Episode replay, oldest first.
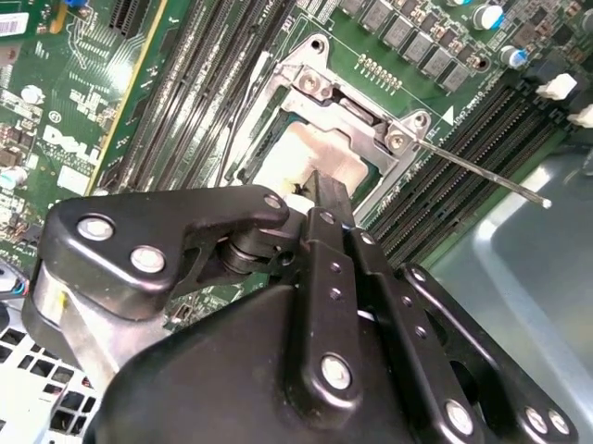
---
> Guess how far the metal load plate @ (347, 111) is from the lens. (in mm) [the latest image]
156
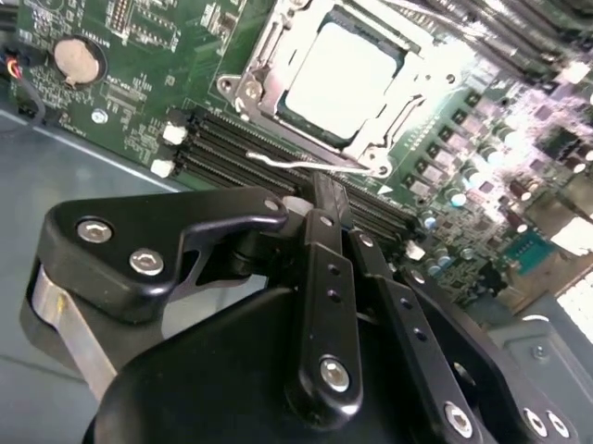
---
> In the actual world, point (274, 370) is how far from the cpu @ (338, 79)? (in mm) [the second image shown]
142
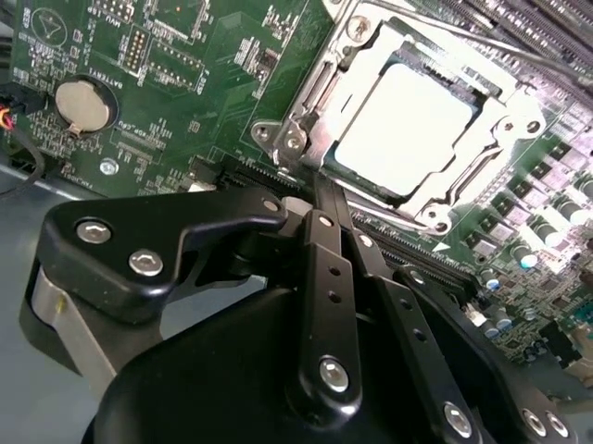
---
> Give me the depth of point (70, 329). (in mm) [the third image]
70
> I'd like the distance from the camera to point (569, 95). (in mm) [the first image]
144
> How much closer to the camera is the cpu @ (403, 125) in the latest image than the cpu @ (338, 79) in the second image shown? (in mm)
32
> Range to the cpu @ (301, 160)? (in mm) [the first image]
166
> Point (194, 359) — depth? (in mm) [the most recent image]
62
